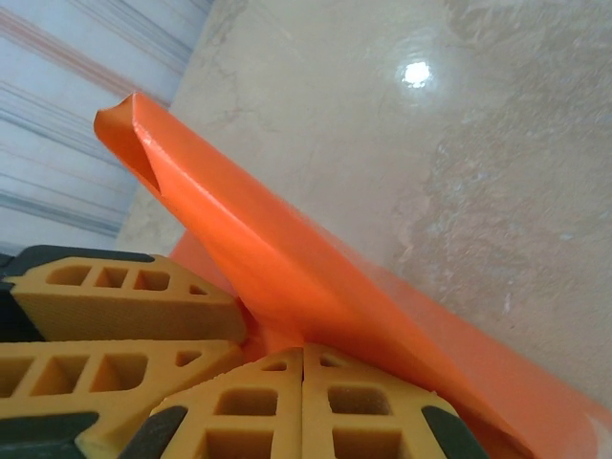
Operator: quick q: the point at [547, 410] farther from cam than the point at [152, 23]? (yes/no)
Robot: No.
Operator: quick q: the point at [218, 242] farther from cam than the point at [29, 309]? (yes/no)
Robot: No.
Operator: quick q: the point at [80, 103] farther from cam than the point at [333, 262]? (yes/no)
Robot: Yes.
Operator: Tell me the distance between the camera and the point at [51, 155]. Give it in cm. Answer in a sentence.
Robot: Looking through the camera, the point at [51, 155] is about 56.1 centimetres away.
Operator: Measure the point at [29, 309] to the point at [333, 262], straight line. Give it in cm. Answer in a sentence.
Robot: The point at [29, 309] and the point at [333, 262] are 8.8 centimetres apart.
